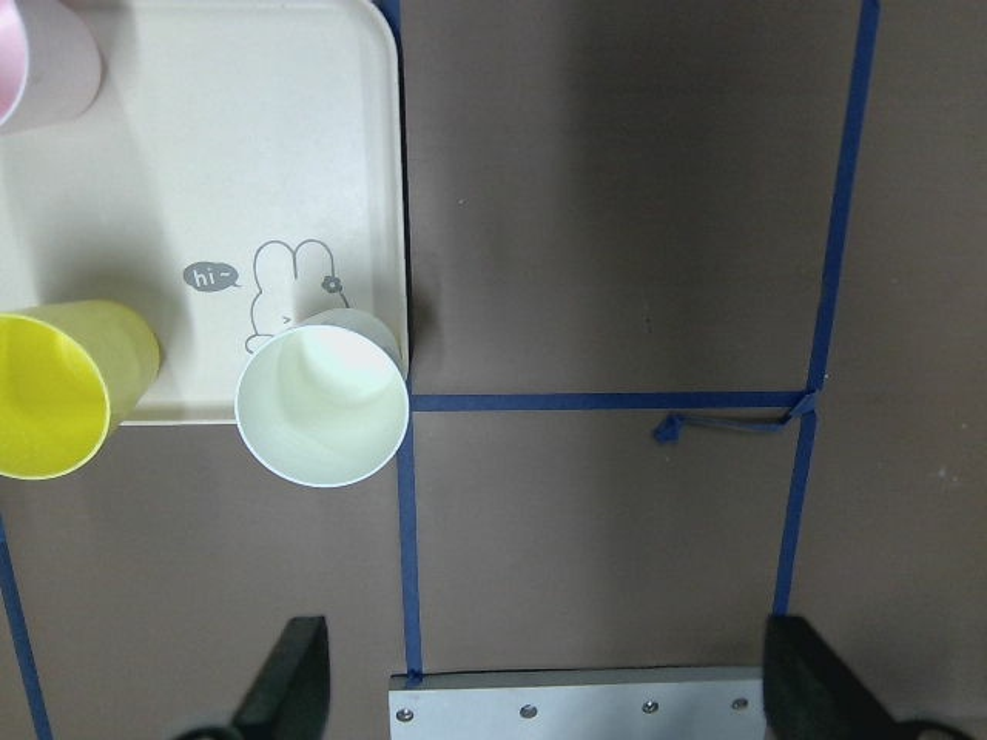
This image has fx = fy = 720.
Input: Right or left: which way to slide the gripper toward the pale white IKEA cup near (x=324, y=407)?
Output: left
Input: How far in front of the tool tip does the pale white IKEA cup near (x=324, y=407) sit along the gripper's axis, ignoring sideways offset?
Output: 0.237 m
